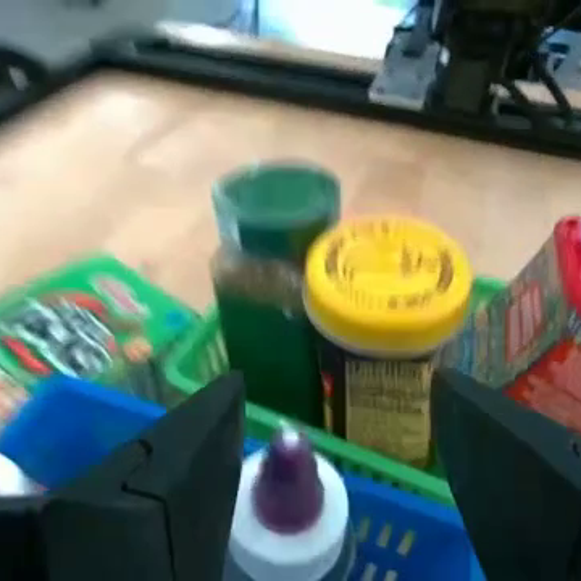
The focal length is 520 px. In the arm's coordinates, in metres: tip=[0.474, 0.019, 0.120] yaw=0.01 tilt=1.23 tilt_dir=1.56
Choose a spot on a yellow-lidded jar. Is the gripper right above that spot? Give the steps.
Yellow-lidded jar: at (388, 330)
Where the gripper would land: below the image
Offset right in the image ≈ 0.017 m
Offset up in the image ≈ 0.028 m
Image right, in the arm's axes = (cos(yaw), sin(yaw)) = (cos(0.01), sin(0.01)) = (1.000, 0.010)
Image up, in the arm's axes = (-sin(yaw), cos(yaw)) = (-0.010, 1.000)
Move = offset right · image right + offset up · image up = 0.017 · (1.000, 0.010) + 0.028 · (-0.010, 1.000) = (0.017, 0.028) m
Target = tip + move = (0.474, 0.019) + (0.017, 0.028) = (0.491, 0.047) m
Distance to move = √(0.017² + 0.028²) = 0.033 m
Lined up (within 0.02 m)? 0.033 ≥ 0.02, so no
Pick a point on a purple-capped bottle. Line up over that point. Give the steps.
Purple-capped bottle: at (286, 491)
Where the gripper would land: below the image
Offset right in the image ≈ -0.009 m
Offset up in the image ≈ -0.019 m (measured in the arm's xy plane; from this camera angle, the point appears above the landing spot)
Image right, in the arm's axes = (cos(yaw), sin(yaw)) = (cos(0.01), sin(0.01)) = (1.000, 0.010)
Image up, in the arm's axes = (-sin(yaw), cos(yaw)) = (-0.010, 1.000)
Move = offset right · image right + offset up · image up = -0.009 · (1.000, 0.010) + (-0.019) · (-0.010, 1.000) = (-0.009, -0.019) m
Target = tip + move = (0.474, 0.019) + (-0.009, -0.019) = (0.465, 0.000) m
Distance to move = √((-0.009)² + (-0.019)²) = 0.021 m
Already lined up (within 0.02 m)? 0.021 ≥ 0.02, so no
